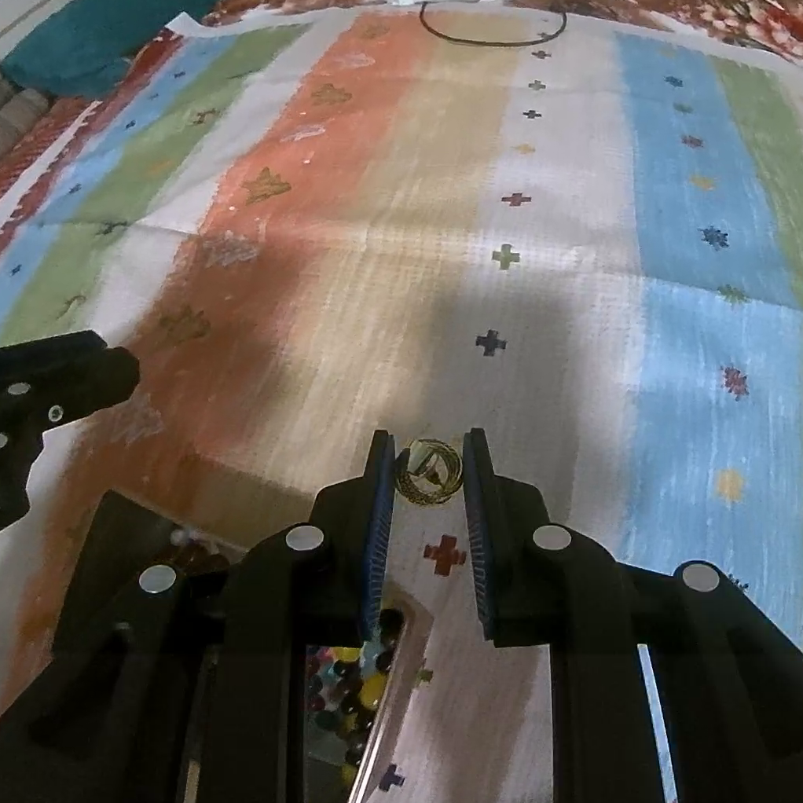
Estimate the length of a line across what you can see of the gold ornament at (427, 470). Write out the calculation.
Actual size ≈ 1.7 cm
Edges: (426, 439), (429, 505)
Size in the image = √((429 - 426)² + (505 - 439)²) = 66 px
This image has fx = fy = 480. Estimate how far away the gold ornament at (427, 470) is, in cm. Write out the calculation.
Distance from the camera = focal length · actual size / size in the image = 480 · 1.7 / 66 = 12.4 cm
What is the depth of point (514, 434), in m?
0.231
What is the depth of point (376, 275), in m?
0.291
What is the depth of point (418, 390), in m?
0.249
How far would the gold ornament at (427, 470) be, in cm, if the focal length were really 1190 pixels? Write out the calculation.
Distance from the camera = focal length · actual size / size in the image = 1190 · 1.7 / 66 = 30.7 cm
